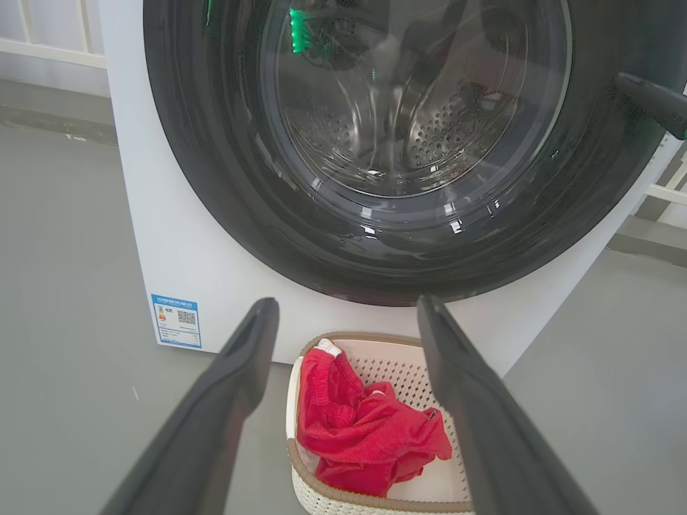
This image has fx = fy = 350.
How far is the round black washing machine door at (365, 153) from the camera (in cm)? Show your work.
Real span ≈ 48.0 cm
Endpoints: (174, 153), (652, 153)
Span in pixels = 652 − 174 = 478 px
Distance from the camera = focal length × real span ÷ span in pixels = 350 × 48.0 ÷ 478 = 35.1 cm
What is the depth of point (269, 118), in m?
0.38
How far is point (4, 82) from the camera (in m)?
1.16
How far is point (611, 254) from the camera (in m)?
1.34
